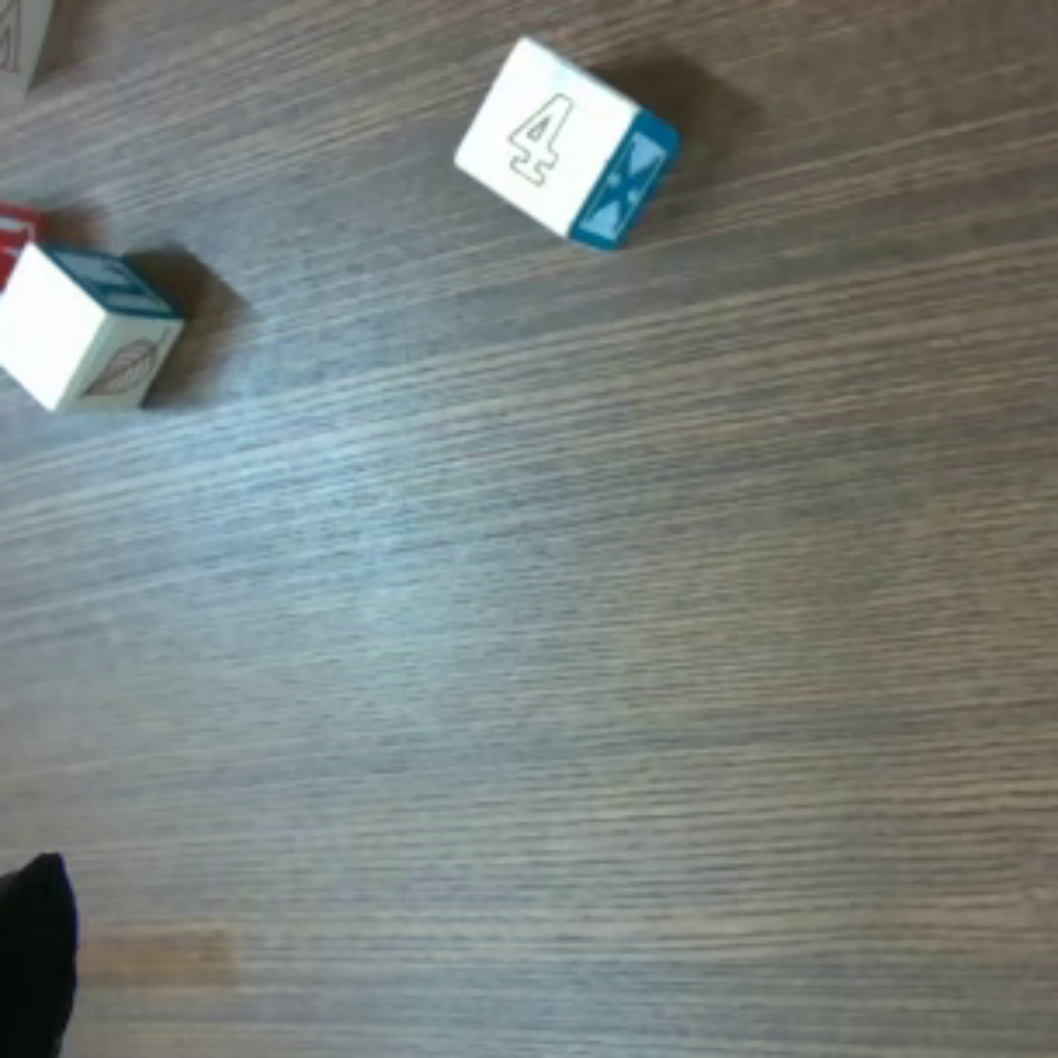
If this picture were rotated 180 degrees, would the cube located at (84,331) end up to the left or right of the block located at (570,150)?
Answer: right
Starting your eye at the block located at (570,150) in the image and moving it to the cube located at (84,331), does your gaze move left or right?
Answer: left
Using screen coordinates where y increases downward, is the dy needed to move a cursor from the cube located at (84,331) to the block located at (570,150) negative or positive?
Answer: negative
